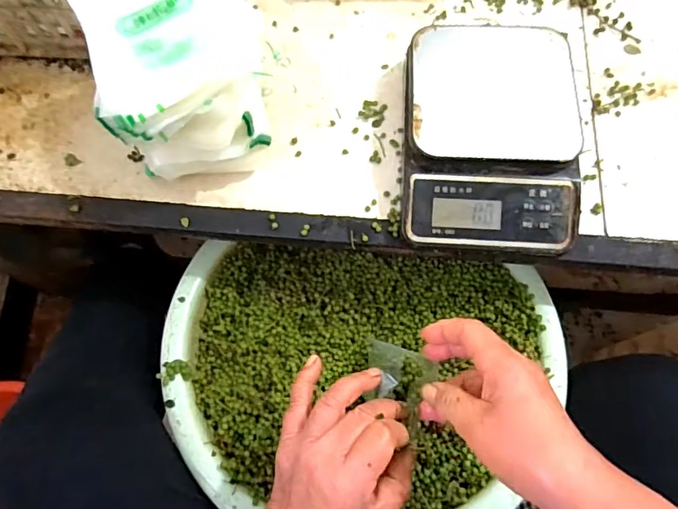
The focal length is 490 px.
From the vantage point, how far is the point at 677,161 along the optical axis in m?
0.470

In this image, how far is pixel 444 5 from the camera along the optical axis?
541 millimetres

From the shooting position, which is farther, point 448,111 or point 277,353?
point 277,353

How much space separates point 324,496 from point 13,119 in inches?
18.77

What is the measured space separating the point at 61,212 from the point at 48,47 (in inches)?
7.63

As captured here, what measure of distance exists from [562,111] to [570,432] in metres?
0.283

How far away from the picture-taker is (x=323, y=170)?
1.544 feet

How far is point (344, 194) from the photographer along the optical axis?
46.2cm

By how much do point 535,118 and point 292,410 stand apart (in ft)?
1.060

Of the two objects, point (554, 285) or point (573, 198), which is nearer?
point (573, 198)

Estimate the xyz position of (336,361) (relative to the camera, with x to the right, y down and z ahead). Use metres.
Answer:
(-0.003, 0.106, 0.486)

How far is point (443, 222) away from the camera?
433 millimetres

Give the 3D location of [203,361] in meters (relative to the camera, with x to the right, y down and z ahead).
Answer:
(-0.137, 0.108, 0.490)

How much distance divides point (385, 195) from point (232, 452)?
276mm

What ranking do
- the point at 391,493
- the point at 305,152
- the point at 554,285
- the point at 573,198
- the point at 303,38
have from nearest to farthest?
the point at 391,493
the point at 573,198
the point at 305,152
the point at 303,38
the point at 554,285

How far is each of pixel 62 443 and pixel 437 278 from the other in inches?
15.11

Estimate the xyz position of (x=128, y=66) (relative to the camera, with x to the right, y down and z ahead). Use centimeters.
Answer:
(-16.3, -14.5, 37.1)

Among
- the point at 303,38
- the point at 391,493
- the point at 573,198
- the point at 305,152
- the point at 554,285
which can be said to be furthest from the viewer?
the point at 554,285

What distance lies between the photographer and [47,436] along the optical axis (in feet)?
1.302

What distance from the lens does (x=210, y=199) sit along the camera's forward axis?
46.1cm

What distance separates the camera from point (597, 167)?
0.469 m

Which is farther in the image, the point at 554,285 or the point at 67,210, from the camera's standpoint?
the point at 554,285

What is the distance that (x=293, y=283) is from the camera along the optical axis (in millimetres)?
524
